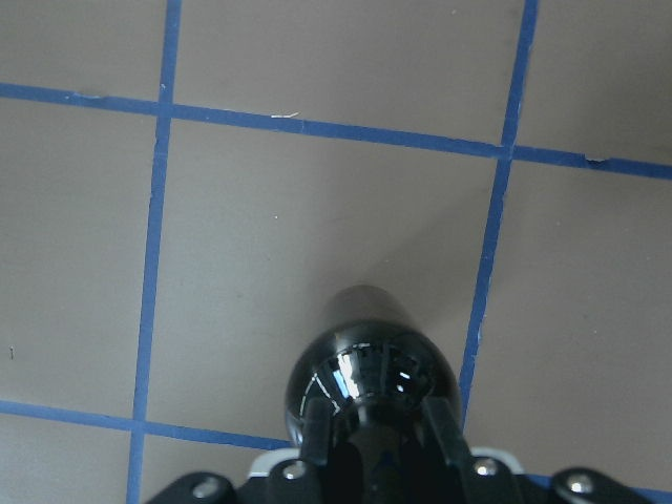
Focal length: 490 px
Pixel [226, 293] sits 359 mm from the camera.
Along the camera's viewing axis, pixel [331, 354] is 201 mm out.
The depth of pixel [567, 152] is 337 mm.
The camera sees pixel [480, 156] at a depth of 339 mm.
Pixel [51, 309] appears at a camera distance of 366 mm.
